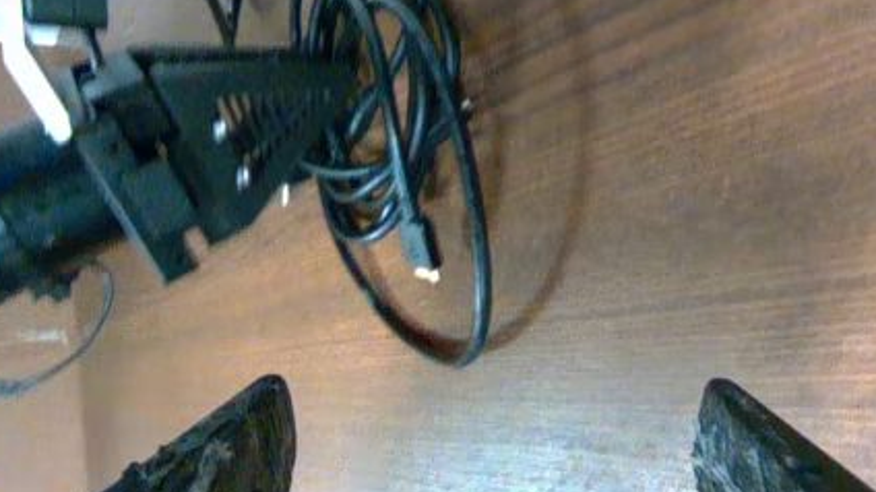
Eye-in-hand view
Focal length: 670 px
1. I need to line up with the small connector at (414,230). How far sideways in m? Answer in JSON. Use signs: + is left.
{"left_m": 0.03}
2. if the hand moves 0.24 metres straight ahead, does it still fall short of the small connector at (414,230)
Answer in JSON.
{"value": false}
